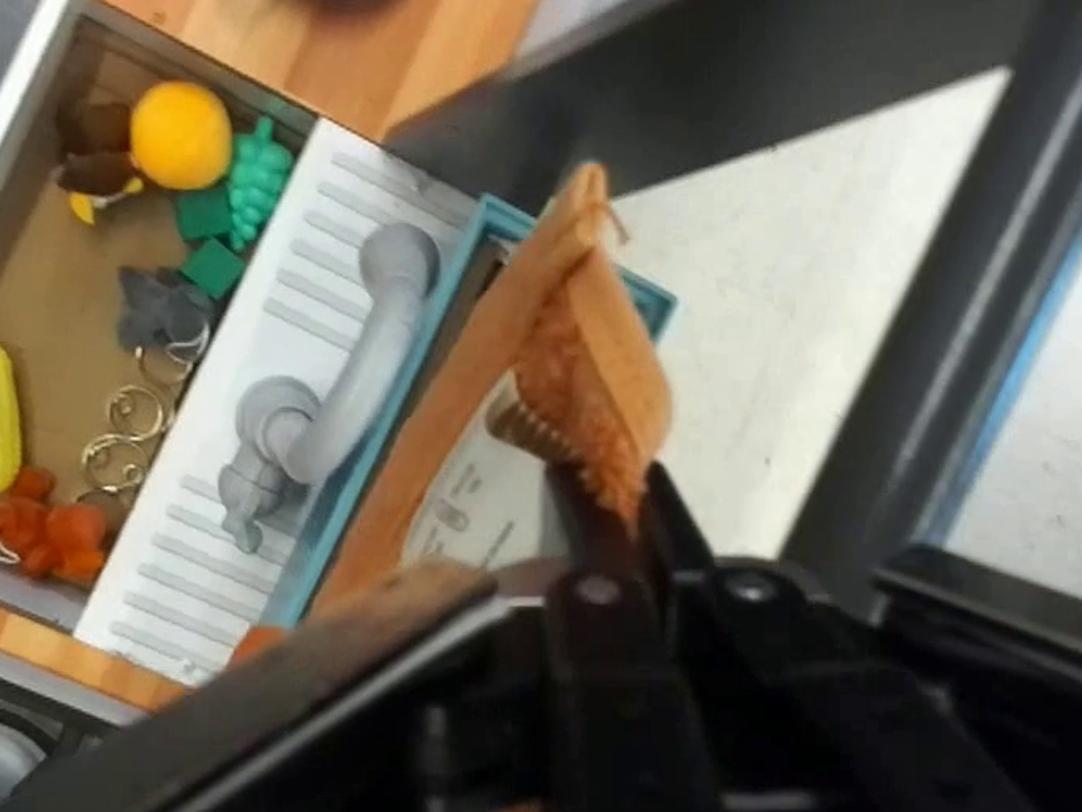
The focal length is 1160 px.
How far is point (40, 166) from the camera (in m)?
0.66
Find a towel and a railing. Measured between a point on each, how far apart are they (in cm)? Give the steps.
Towel: at (594, 349), depth ≈ 16.1 cm
Railing: at (1022, 223), depth ≈ 18.0 cm
Offset in the image plane ≈ 7.2 cm
Depth offset = 18.0 - 16.1 = 1.9 cm
Distance = sqrt(offset in the image plane^2 + depth offset^2) = sqrt(7.2^2 + 1.9^2) = 7.4 cm
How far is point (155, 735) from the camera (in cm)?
10.0
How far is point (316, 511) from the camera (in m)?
0.55
